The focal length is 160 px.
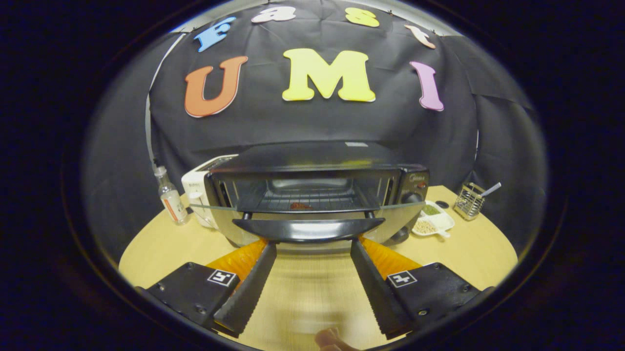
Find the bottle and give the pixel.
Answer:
(171, 197)

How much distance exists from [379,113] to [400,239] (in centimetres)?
51.0

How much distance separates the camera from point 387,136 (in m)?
0.55

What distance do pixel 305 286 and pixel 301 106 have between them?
1.928 ft

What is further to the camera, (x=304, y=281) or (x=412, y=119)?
(x=412, y=119)

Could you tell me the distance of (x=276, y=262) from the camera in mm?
249

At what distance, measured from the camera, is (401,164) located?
208 mm

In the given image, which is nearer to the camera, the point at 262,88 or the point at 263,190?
the point at 263,190

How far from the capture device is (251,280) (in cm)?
6.9

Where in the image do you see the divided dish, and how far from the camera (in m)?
[434,219], 0.314 m

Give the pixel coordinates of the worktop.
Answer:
(478, 253)

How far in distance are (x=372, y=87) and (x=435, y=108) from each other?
32.9 centimetres

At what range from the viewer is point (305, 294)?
18.2 cm

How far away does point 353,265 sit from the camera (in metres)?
0.24

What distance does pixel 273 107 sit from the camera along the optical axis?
493 mm

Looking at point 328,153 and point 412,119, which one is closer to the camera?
point 328,153

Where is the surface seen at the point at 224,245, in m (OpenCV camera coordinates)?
(-0.204, 0.171, 0.273)

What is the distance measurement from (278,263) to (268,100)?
0.57 m

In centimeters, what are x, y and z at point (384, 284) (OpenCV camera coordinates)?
(3.8, 6.9, 6.2)

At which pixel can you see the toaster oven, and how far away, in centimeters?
(312,195), 41.8 centimeters

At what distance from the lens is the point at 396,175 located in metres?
0.20
